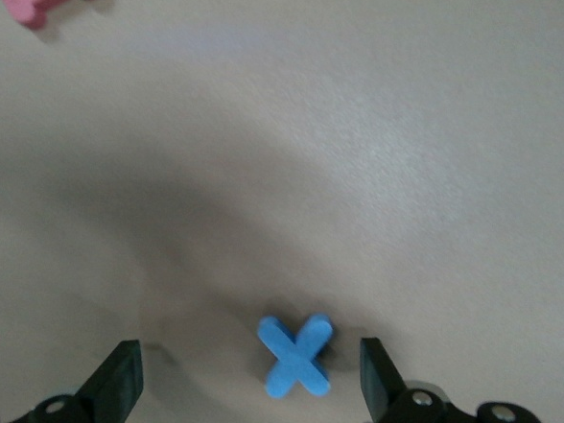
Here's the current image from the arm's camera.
[request] distance from the spot at pixel [270, 411] to the spot at pixel [229, 418]? Give it in mm. Just the number.
[reply] 17
[request] the depth at the spot at pixel [299, 186]? Give it in mm. Just the number.
[reply] 140
[request] Estimate depth: the spot at pixel [556, 359]. Give it in mm. Just the number.
[reply] 149
[request] Depth to the spot at pixel [155, 89], please. Give it in mm. Just the number.
[reply] 134
